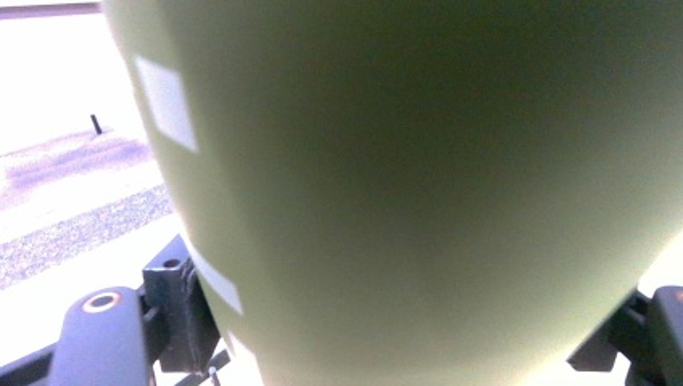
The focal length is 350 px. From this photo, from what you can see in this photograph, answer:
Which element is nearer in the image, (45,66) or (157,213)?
(45,66)

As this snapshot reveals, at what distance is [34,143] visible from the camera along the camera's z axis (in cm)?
173.3

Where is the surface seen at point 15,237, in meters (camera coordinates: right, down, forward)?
(-1.146, 0.154, 1.220)

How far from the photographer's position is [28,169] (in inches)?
61.30

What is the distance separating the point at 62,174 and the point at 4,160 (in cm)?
34.1

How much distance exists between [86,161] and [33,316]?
1.706 meters

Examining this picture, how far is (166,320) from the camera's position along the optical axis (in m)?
0.072

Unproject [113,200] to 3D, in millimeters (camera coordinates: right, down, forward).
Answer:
(-922, 28, 1404)

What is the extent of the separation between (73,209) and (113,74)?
548mm

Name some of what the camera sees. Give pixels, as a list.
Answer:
- green bottle (419, 193)

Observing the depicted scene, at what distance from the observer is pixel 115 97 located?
4.266 ft

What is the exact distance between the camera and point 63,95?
1179 millimetres

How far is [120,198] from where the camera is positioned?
1411 millimetres

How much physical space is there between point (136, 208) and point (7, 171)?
2.361 feet

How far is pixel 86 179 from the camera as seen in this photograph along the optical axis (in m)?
1.513

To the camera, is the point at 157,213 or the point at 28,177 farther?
the point at 28,177

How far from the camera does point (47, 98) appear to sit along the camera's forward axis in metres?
1.149

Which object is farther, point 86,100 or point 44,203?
point 44,203
